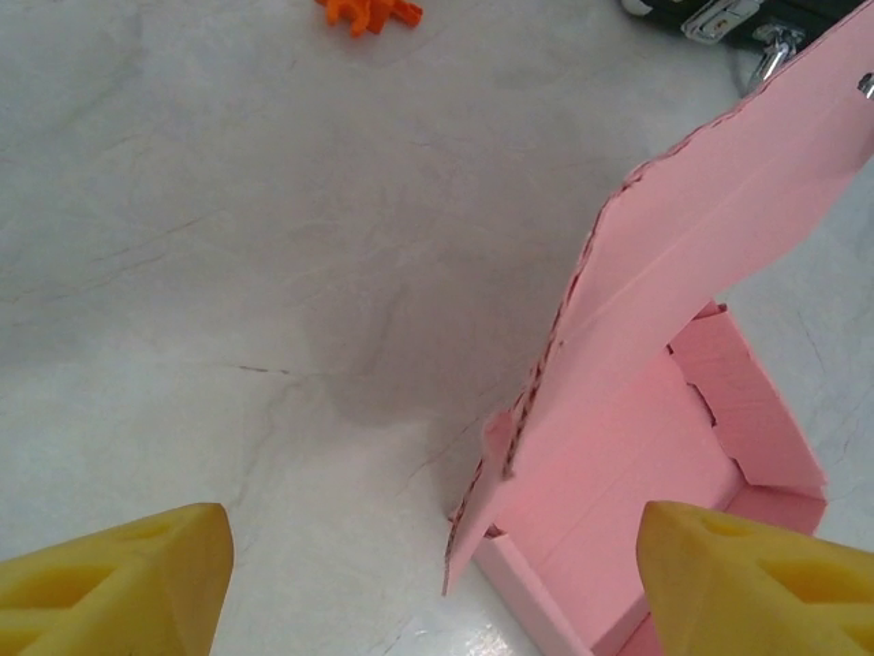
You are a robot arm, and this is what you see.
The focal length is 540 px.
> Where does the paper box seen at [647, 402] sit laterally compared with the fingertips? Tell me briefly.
10.9 cm right or so.
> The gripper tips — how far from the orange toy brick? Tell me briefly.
22.1 cm in a straight line.
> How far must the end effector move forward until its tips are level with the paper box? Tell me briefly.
Around 15.6 cm forward.
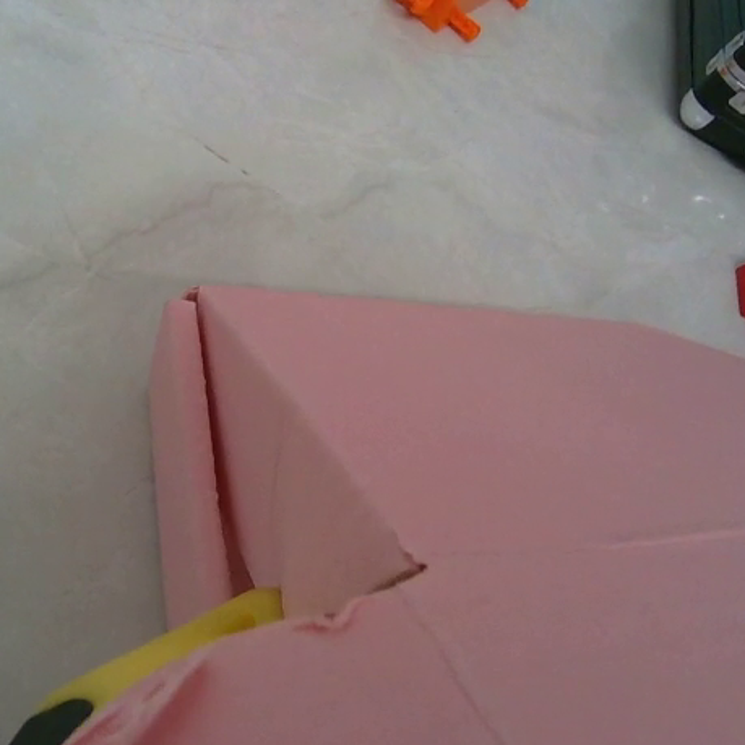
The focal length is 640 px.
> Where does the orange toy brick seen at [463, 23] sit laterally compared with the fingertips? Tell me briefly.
8.8 cm right or so.
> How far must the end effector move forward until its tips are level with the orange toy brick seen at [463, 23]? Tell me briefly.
Around 28.9 cm forward.
